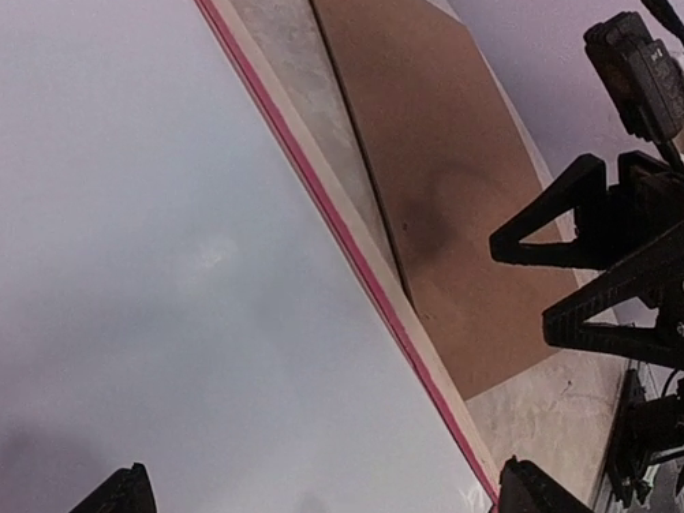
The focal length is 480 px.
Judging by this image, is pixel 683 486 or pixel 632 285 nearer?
pixel 632 285

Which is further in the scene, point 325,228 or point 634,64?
point 325,228

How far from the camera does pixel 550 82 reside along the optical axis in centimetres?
60.1

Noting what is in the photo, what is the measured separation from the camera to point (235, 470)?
15.9 cm

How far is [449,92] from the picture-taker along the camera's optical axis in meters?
0.424

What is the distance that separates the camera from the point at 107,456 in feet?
0.431

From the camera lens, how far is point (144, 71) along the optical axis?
0.197 meters

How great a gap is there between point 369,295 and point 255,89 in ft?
0.387

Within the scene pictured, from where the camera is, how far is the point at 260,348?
186 mm

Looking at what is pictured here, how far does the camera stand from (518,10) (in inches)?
23.36

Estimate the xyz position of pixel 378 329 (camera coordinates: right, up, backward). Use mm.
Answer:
(18, -36, -234)

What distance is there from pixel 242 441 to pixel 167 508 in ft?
0.126

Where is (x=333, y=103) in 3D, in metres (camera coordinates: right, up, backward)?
(-0.005, 0.096, -0.292)

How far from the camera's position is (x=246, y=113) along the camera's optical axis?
228mm

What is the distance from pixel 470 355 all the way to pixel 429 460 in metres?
0.083

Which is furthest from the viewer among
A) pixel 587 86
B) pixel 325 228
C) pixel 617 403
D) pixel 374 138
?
pixel 587 86

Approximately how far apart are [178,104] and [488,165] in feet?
0.977

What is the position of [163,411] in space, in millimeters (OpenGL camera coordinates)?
(-61, -53, -151)

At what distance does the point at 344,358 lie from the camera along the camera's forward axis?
21.3cm

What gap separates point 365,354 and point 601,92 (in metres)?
0.553

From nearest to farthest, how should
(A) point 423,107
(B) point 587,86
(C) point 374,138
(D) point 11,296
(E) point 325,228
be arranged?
1. (D) point 11,296
2. (E) point 325,228
3. (C) point 374,138
4. (A) point 423,107
5. (B) point 587,86

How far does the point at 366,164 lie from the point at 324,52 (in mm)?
90

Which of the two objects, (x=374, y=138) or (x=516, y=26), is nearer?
(x=374, y=138)
